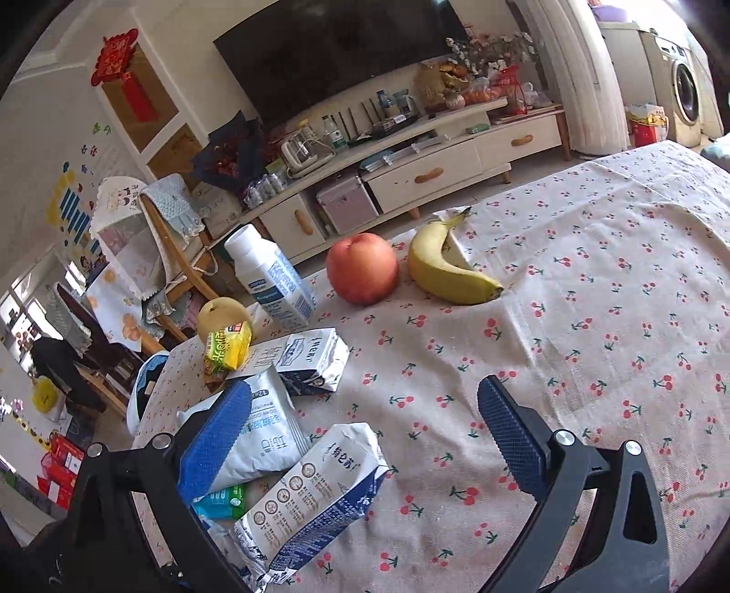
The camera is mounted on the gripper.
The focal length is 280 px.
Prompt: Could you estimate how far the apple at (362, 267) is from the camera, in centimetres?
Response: Depth: 27.8 centimetres.

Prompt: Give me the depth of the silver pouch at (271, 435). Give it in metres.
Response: Somewhere near 0.201 metres.

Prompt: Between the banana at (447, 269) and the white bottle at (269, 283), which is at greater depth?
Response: Probably the white bottle.

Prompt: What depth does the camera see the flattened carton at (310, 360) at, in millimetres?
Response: 235 millimetres from the camera.

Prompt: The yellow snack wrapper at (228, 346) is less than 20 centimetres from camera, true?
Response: no

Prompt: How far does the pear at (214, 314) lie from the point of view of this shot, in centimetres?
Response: 33.6 centimetres from the camera.

